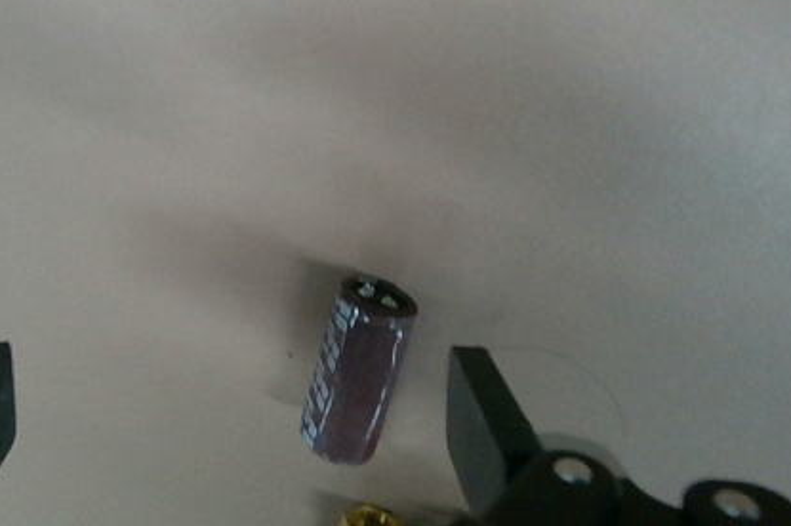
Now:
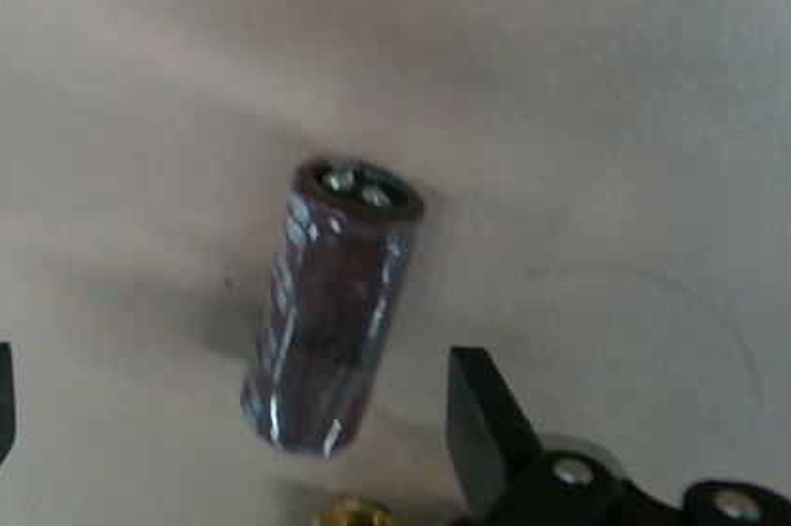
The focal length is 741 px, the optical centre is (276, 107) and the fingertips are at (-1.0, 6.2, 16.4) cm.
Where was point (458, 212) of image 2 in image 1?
[438, 309]
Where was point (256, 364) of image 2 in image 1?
[311, 406]
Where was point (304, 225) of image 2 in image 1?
[346, 319]
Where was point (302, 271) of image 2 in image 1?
[344, 347]
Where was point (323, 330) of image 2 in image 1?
[356, 384]
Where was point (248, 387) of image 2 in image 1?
[306, 421]
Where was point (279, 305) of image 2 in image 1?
[329, 367]
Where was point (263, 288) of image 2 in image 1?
[316, 358]
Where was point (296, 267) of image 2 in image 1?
[341, 344]
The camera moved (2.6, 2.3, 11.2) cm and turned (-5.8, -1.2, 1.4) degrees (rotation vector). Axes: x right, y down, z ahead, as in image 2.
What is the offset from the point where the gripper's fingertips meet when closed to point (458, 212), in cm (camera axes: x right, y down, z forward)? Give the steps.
Same point in image 1: (438, 309)
Lens distortion: small, but the parallax is too slight for a reliable depth
Depth: about 17.6 cm
Right of the camera = (x - centre x) * depth / focal length = (458 - 276) * 17.6 / 741 = 4.3 cm
Down from the camera = (y - centre y) * depth / focal length = (212 - 107) * 17.6 / 741 = 2.5 cm
Offset = (right, down, depth) - fingertips = (4.3, 2.5, 17.6) - (-1.0, 6.2, 16.4) = (5.3, -3.7, 1.2) cm
Is that point where the fingertips would close? no
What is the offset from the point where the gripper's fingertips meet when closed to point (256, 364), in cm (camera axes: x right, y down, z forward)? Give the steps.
Same point in image 1: (311, 406)
Lens distortion: small
Without the rotation = (311, 406) rotated by (5.8, 1.2, -1.4) degrees = (331, 321)
Shift in x = 331 - 256 = 75 px
Pixels from centre = 331 - 276 = 55 px
Depth = (focal length * move right - pixels from centre * move ahead) / shift = (741 * 2.6 - 55 * 11.2) / 75 = (1926.6 - 616) / 75 = 1310.6 / 75 = 17.5 cm
Right of the camera = (x - centre x) * depth / focal length = (256 - 276) * 17.5 / 741 = -0.5 cm
Down from the camera = (y - centre y) * depth / focal length = (364 - 107) * 17.5 / 741 = 6.1 cm
Offset = (right, down, depth) - fingertips = (-0.5, 6.1, 17.5) - (-1.0, 6.2, 16.4) = (0.5, -0.1, 1.1) cm
Is that point where the fingertips would close? maybe
